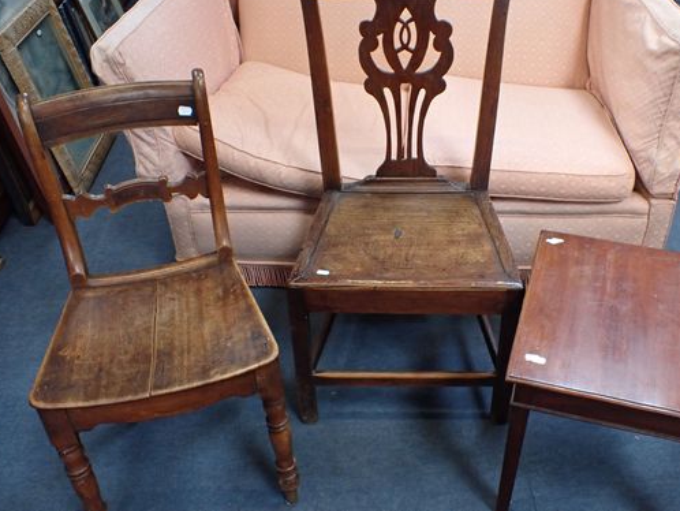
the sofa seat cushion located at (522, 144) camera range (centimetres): 244.6
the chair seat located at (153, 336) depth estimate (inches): 77.2
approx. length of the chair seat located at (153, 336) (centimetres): 44.6
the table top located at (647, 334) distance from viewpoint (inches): 75.0
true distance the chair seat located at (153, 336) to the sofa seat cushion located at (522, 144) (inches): 40.6
